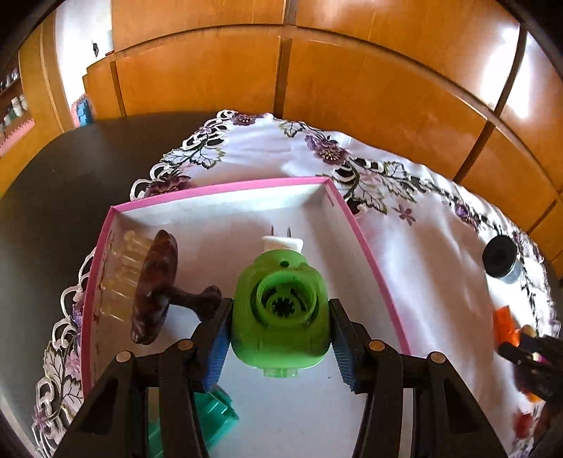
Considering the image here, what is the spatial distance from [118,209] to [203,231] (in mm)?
80

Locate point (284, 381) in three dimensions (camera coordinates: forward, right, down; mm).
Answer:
(111, 3, 81)

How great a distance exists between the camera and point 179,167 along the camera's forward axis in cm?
21.3

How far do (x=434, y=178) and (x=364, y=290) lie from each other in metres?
0.27

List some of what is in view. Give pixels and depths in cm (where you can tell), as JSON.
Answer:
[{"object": "dark brown carved wooden stamp", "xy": [155, 285], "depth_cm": 8.5}, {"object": "shallow pink-rimmed cardboard box", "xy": [366, 242]}]

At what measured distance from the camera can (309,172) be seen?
223 mm

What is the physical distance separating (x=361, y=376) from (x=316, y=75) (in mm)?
374

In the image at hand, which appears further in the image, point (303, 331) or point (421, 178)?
point (421, 178)

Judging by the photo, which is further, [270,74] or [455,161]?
[455,161]

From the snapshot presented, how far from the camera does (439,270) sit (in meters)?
0.17

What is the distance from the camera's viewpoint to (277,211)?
18.1 cm

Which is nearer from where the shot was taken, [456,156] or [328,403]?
[328,403]

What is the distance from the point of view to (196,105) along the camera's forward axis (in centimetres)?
33.7

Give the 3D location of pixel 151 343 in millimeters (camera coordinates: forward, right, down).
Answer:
(113, -84, 63)

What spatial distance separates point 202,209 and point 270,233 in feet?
0.19

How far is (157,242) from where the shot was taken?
0.316 ft

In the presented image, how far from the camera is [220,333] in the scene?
0.09 meters

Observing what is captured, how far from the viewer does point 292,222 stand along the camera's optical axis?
0.18 m
